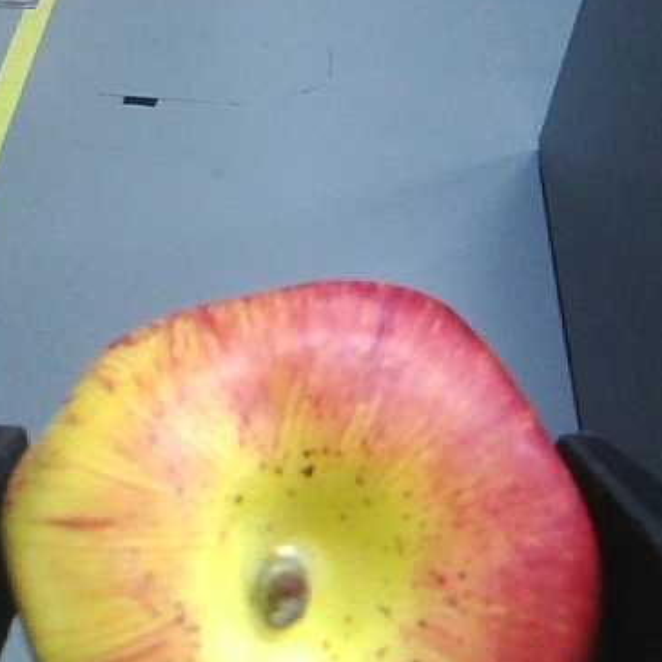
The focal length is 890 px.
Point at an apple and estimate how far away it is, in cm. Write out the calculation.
Location: (300, 515)
Edges: (4, 507), (584, 507)
Size in the image = 584 − 4 = 580 px
Physical size ≈ 7.2 cm
Distance = focal length × physical size ÷ size in the image = 890 × 7.2 ÷ 580 = 11.0 cm
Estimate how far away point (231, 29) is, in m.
1.78
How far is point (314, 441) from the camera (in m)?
0.11
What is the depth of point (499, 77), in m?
1.68
